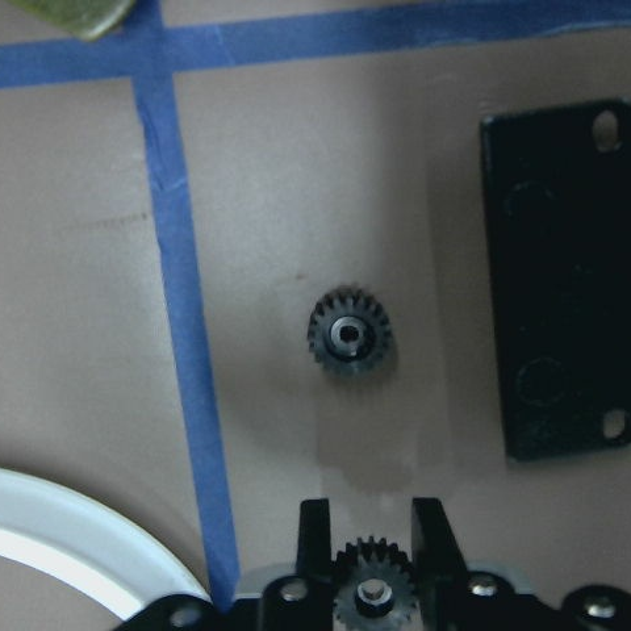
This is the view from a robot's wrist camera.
Could you tell me the side and height adjustment to line the gripper up with the small black bearing gear located at [370, 588]?
Answer:
left: 1 mm, then down: 9 mm
